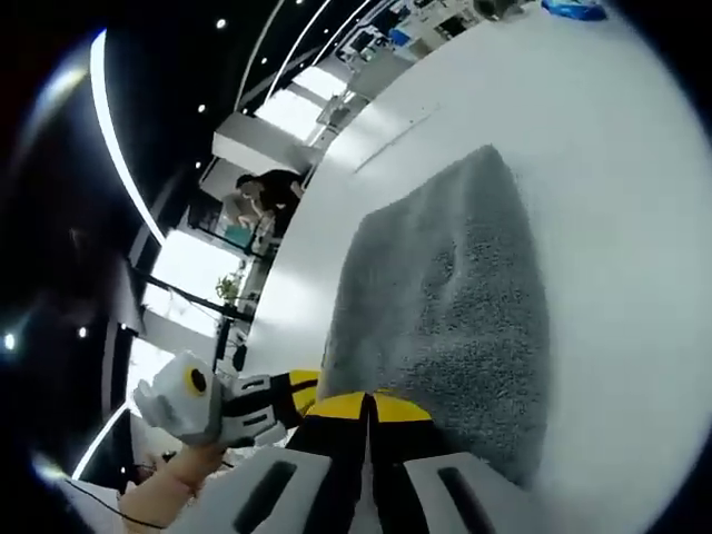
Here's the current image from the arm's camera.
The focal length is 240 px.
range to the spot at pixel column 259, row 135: 118.3 inches
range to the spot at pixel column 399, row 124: 15.0 inches
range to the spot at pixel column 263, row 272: 86.1 inches
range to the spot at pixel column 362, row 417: 3.4 inches
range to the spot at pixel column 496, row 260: 4.5 inches
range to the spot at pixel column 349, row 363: 6.7 inches
